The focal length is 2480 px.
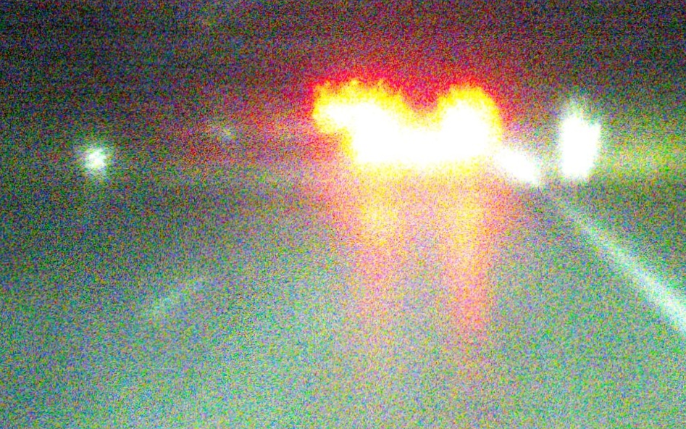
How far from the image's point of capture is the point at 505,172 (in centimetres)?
3658

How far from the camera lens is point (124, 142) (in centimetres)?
4870

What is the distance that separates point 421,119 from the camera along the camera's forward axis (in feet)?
120

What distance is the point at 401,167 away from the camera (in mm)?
36445

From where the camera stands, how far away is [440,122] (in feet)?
119

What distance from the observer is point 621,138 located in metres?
48.8

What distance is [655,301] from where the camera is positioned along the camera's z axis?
59.8 ft
